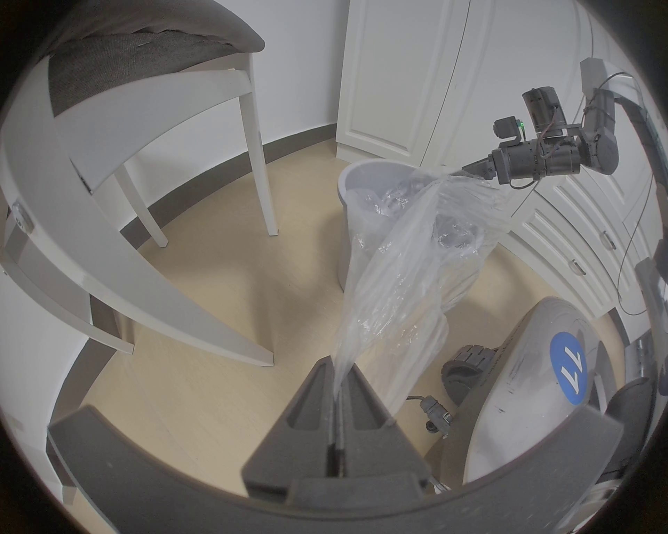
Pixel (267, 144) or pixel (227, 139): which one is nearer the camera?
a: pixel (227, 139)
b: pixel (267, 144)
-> a
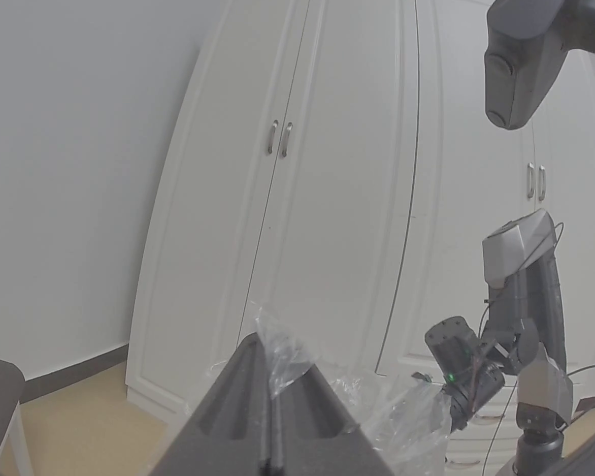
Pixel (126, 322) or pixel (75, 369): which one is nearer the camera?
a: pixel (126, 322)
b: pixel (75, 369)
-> b
